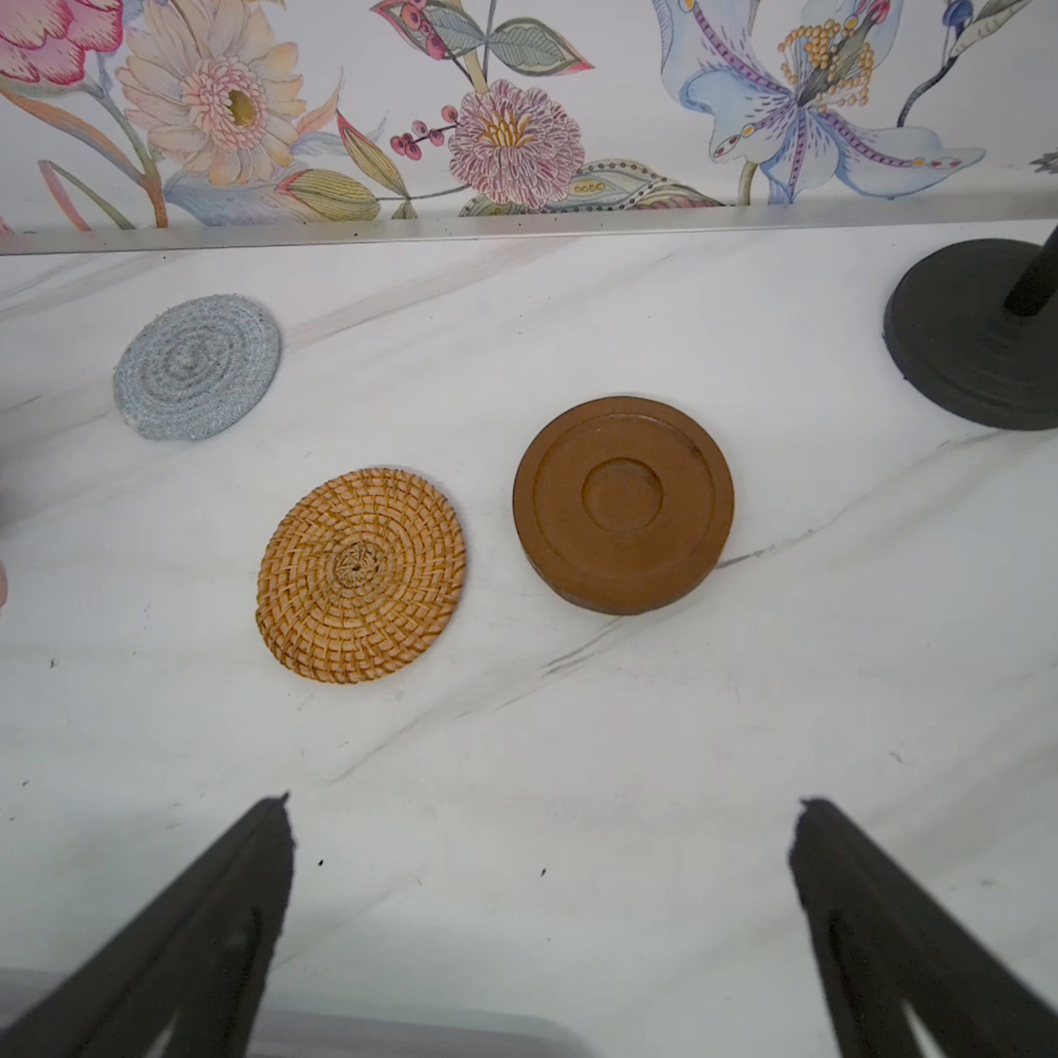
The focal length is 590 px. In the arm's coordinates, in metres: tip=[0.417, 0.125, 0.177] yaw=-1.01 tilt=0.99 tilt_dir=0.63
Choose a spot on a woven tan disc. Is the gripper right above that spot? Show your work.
Woven tan disc: at (363, 567)
Where the gripper would land: (589, 864)
Error right in the image ≈ -0.109 m
Error up in the image ≈ 0.122 m
Image right, in the arm's axes = (cos(yaw), sin(yaw)) = (cos(-1.01), sin(-1.01)) = (0.532, -0.847)
Image up, in the arm's axes = (-sin(yaw), cos(yaw)) = (0.847, 0.532)
Move = error right × image right + error up × image up = -0.109 × (0.532, -0.847) + 0.122 × (0.847, 0.532) = (0.045, 0.157) m
New position = tip + move = (0.417, 0.125) + (0.045, 0.157) = (0.462, 0.282) m
Distance to move = √(0.045² + 0.157²) = 0.163 m
Lined up (within 0.02 m)? 0.163 ≥ 0.02, so no
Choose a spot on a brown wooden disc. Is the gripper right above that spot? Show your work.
Brown wooden disc: at (622, 482)
Where the gripper would land: (589, 864)
Error right in the image ≈ 0.022 m
Error up in the image ≈ 0.160 m
Image right, in the arm's axes = (cos(yaw), sin(yaw)) = (cos(-1.01), sin(-1.01)) = (0.532, -0.847)
Image up, in the arm's axes = (-sin(yaw), cos(yaw)) = (0.847, 0.532)
Move = error right × image right + error up × image up = 0.022 × (0.532, -0.847) + 0.160 × (0.847, 0.532) = (0.147, 0.066) m
New position = tip + move = (0.417, 0.125) + (0.147, 0.066) = (0.564, 0.191) m
Distance to move = √(0.147² + 0.066²) = 0.161 m
Lined up (within 0.02 m)? 0.161 ≥ 0.02, so no
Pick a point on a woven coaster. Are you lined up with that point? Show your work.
Woven coaster: at (193, 376)
Where the gripper would land: (589, 864)
Error right in the image ≈ -0.240 m
Error up in the image ≈ 0.248 m
Image right, in the arm's axes = (cos(yaw), sin(yaw)) = (cos(-1.01), sin(-1.01)) = (0.532, -0.847)
Image up, in the arm's axes = (-sin(yaw), cos(yaw)) = (0.847, 0.532)
Move = error right × image right + error up × image up = -0.240 × (0.532, -0.847) + 0.248 × (0.847, 0.532) = (0.082, 0.335) m
New position = tip + move = (0.417, 0.125) + (0.082, 0.335) = (0.499, 0.460) m
Distance to move = √(0.082² + 0.335²) = 0.345 m
Lined up (within 0.02 m)? 0.345 ≥ 0.02, so no
